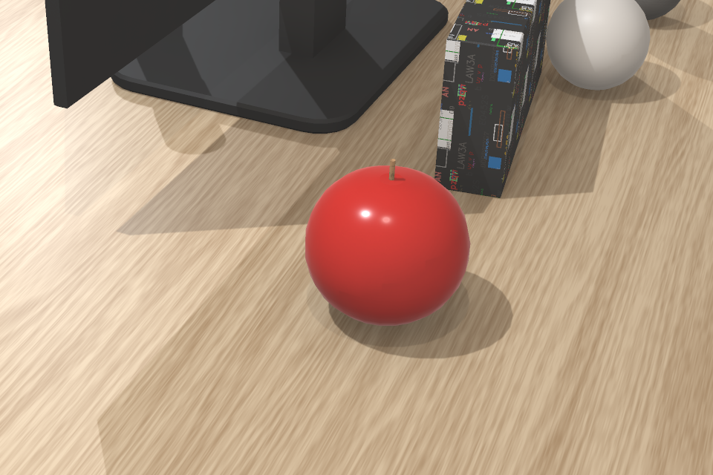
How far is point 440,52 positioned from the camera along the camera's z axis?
0.922m

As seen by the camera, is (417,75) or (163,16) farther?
(417,75)

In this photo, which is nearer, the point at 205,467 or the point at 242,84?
the point at 205,467

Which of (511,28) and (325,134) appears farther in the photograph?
(325,134)

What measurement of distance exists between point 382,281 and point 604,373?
0.374ft

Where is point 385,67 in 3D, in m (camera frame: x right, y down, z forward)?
(0.019, -0.111, 0.873)

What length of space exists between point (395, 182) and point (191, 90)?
253 millimetres

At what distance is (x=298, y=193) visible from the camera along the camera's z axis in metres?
0.752

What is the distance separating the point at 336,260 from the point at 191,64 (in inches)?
11.74

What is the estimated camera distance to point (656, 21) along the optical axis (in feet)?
3.229

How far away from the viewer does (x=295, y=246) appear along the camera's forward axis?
70.5 cm

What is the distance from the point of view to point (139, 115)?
0.823m

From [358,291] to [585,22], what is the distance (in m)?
0.313

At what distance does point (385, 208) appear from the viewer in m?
0.608

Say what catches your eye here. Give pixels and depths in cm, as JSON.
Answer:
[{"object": "box", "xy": [488, 91], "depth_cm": 72.4}]

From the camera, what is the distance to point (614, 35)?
2.748 ft

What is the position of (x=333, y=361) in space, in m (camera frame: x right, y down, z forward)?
(-0.011, 0.058, 0.623)

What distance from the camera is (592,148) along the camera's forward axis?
2.665 ft
